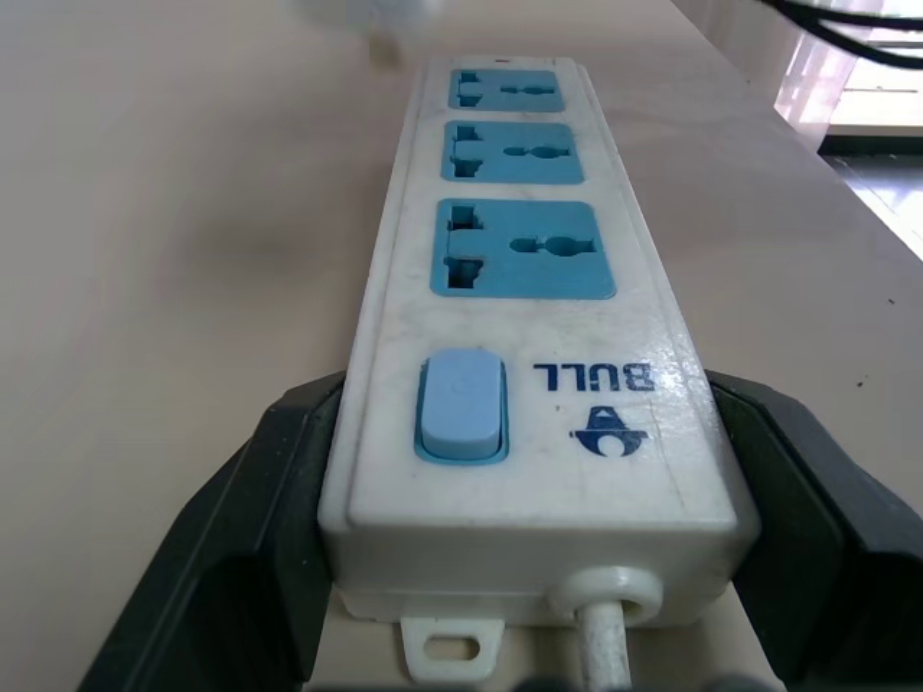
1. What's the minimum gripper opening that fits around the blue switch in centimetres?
1.2 centimeters
